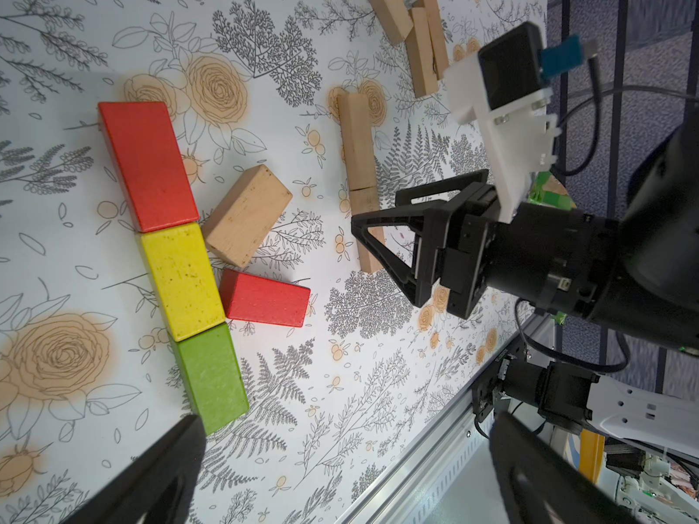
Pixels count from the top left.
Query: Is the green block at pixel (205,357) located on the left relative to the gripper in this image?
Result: yes
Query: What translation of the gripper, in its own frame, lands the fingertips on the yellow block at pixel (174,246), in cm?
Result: left: 9.3 centimetres / up: 2.1 centimetres / forward: 8.5 centimetres
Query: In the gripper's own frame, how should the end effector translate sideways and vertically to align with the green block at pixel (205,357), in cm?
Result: left: 8.2 centimetres / down: 4.1 centimetres
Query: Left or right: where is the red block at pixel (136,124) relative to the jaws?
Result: left
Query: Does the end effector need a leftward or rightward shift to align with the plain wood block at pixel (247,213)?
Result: left
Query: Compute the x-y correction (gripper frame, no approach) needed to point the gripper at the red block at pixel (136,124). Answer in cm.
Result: left: 10.3 centimetres / up: 7.8 centimetres
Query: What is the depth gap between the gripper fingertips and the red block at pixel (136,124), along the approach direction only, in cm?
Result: about 9.7 centimetres
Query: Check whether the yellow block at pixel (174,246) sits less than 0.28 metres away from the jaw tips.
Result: yes
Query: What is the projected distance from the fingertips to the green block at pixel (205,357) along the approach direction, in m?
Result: about 0.071 metres
